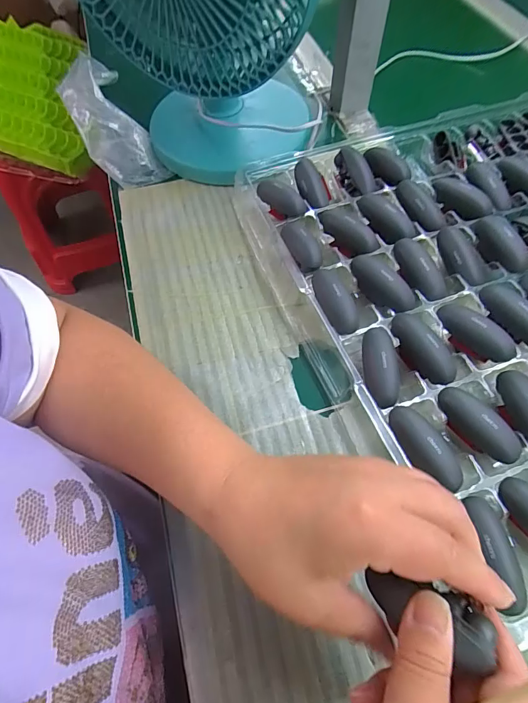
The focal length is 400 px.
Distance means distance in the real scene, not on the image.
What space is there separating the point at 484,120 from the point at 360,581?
51.2 cm

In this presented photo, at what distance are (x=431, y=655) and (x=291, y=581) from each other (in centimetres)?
6.7

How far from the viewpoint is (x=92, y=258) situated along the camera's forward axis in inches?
47.85

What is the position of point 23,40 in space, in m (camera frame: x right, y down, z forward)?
(-0.625, -0.809, 1.038)

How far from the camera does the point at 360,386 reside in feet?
1.01

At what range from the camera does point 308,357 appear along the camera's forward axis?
36.1cm

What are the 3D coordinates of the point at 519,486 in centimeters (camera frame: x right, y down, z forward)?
(17.1, 9.0, 26.7)

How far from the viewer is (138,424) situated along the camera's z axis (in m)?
0.24

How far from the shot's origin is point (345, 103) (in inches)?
20.08

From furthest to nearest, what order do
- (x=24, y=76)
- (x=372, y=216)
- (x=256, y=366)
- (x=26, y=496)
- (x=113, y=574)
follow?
(x=24, y=76) → (x=372, y=216) → (x=256, y=366) → (x=113, y=574) → (x=26, y=496)

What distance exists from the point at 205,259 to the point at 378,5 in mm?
320

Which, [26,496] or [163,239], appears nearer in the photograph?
[26,496]

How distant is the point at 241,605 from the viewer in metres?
0.27

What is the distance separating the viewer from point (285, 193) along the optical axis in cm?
40.4

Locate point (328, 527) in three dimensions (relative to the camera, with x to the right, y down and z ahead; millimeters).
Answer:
(29, 80, 180)

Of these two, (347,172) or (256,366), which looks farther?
(347,172)

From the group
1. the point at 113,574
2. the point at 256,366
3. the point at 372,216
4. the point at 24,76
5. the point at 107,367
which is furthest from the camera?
the point at 24,76

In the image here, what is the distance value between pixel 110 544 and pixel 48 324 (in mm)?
140

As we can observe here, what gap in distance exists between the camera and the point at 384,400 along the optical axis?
0.31m

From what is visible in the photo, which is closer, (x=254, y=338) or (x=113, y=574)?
(x=113, y=574)

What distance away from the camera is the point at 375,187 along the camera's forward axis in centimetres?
42.7

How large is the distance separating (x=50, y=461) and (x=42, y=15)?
77.13 inches

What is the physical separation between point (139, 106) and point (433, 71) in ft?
1.46
